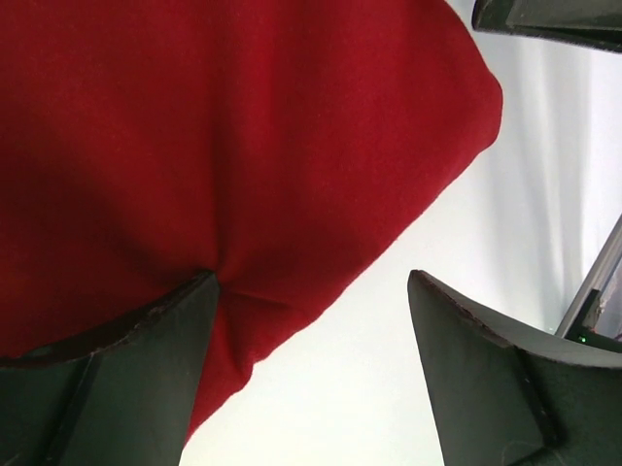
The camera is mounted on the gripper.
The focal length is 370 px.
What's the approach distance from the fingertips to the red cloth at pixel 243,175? approx. 2.6 centimetres
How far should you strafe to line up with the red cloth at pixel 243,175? left by 2.6 centimetres
